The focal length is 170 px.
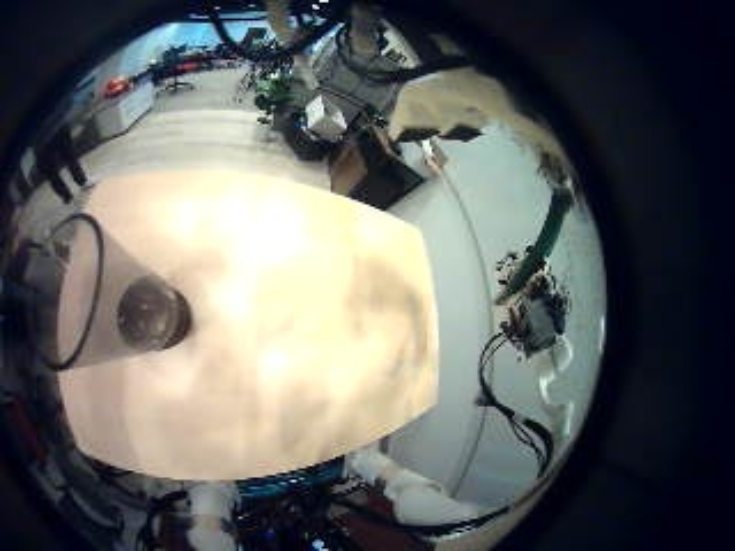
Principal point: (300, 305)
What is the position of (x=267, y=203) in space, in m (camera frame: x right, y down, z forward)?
(-0.081, -0.257, 0.389)

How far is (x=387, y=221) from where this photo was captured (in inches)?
21.50

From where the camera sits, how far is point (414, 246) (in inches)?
23.17

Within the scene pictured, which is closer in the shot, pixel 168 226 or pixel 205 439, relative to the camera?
pixel 205 439

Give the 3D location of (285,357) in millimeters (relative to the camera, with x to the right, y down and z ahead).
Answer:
(-29, 109, 351)

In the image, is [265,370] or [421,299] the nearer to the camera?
[265,370]

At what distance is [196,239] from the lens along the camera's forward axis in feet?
1.043

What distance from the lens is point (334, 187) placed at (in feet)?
4.577

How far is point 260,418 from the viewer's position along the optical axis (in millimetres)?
310

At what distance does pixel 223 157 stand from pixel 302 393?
1.801m

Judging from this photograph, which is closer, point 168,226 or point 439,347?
point 168,226

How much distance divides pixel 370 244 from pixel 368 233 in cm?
4.1

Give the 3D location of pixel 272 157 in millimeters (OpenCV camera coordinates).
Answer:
(-260, -1402, 1290)

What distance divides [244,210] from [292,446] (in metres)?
0.563

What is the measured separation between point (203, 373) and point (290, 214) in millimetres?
413

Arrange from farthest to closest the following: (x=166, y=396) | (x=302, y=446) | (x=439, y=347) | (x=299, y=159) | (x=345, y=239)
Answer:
(x=299, y=159) > (x=439, y=347) > (x=345, y=239) > (x=302, y=446) > (x=166, y=396)

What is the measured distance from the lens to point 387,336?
0.460 m

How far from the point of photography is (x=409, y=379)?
47.7cm

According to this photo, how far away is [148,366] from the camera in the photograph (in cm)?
25.0

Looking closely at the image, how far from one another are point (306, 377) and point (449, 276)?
112.6cm

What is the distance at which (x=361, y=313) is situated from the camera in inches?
17.22

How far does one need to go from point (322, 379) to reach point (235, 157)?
178.8cm

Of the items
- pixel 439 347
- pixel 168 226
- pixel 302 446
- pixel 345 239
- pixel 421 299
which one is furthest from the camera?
pixel 439 347
